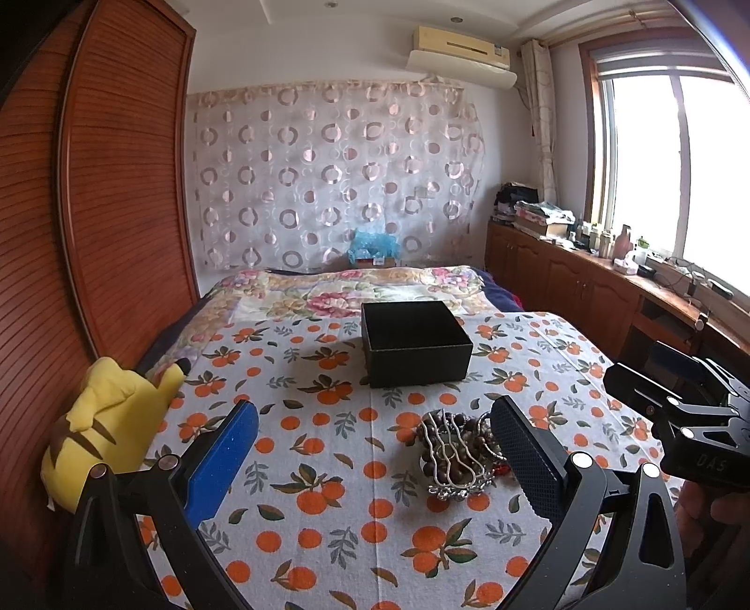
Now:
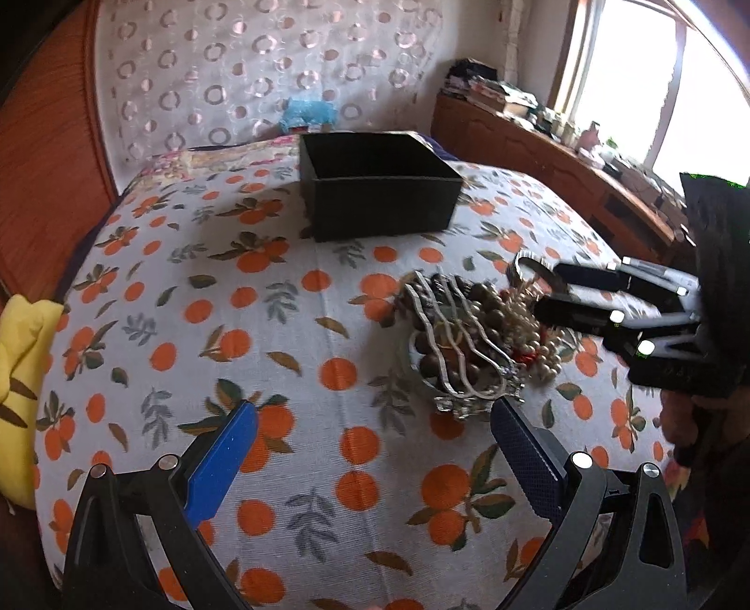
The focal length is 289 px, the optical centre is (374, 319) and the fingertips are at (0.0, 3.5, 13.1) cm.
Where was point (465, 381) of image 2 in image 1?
[449, 478]
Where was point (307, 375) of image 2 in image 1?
[356, 468]
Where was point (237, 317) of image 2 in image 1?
[316, 431]
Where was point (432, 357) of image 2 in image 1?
[431, 463]
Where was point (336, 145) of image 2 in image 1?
[388, 314]
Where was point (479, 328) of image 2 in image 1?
[465, 448]
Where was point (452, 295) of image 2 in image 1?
[451, 428]
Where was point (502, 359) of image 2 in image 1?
[479, 468]
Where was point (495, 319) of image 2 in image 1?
[478, 443]
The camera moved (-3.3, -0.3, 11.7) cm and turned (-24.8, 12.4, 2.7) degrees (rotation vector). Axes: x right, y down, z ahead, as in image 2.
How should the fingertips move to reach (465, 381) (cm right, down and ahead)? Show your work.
Match in image 1: (449, 478)
Lens distortion: too large to triangulate
Depth by eye ≈ 14.4 cm
Right of the camera ≈ 4.8 cm
Down from the camera ≈ 3.3 cm
Offset = (right, down, depth) - fingertips = (4.8, 3.3, 14.4) - (0.0, 3.5, 13.1) = (4.8, -0.2, 1.3) cm
Between the fingers? maybe
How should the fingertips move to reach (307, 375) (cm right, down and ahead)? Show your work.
Match in image 1: (356, 468)
Lens distortion: too large to triangulate
Depth by eye ≈ 15.6 cm
Right of the camera = (x - centre x) * depth / focal length = (307 - 374) * 15.6 / 289 = -3.6 cm
Down from the camera = (y - centre y) * depth / focal length = (375 - 319) * 15.6 / 289 = 3.0 cm
Offset = (right, down, depth) - fingertips = (-3.6, 3.0, 15.6) - (0.0, 3.5, 13.1) = (-3.6, -0.5, 2.5) cm
Between the fingers? no
